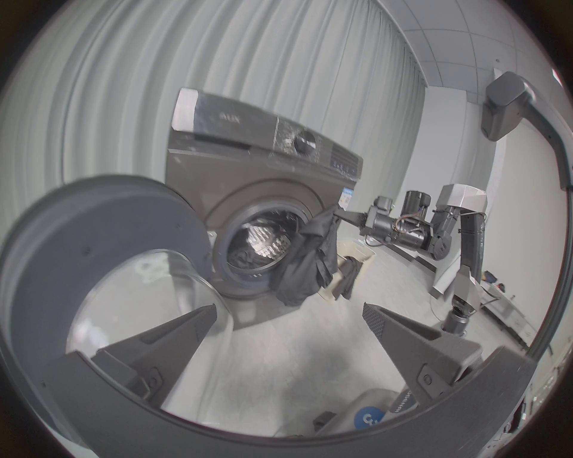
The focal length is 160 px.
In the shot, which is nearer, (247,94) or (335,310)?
(247,94)

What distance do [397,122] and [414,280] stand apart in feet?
6.233

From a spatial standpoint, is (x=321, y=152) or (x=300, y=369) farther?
(x=300, y=369)

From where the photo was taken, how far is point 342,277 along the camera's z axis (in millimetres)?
843

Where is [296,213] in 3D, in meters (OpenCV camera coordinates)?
(0.031, -0.045, 0.476)

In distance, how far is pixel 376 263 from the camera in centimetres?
169.0

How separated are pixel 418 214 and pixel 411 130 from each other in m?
2.270

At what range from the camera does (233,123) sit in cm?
26.7

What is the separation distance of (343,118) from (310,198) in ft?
3.243

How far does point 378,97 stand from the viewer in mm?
1034

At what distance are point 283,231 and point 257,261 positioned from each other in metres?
0.253

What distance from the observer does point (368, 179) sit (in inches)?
60.01

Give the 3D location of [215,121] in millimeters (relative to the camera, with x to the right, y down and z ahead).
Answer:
(-137, -205, 247)

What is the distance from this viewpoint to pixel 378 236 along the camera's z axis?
298mm

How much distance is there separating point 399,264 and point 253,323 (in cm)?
208.1

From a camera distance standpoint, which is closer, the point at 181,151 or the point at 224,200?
the point at 181,151

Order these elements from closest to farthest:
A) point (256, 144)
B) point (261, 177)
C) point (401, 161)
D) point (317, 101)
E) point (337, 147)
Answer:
1. point (256, 144)
2. point (261, 177)
3. point (337, 147)
4. point (317, 101)
5. point (401, 161)

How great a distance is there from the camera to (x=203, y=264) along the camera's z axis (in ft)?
1.017

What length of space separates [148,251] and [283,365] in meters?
0.709

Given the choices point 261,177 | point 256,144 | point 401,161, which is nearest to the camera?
point 256,144

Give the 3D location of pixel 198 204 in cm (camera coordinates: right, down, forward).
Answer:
(-19.3, -5.3, 31.6)

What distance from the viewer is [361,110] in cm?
103.4

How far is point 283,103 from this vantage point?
76.7cm
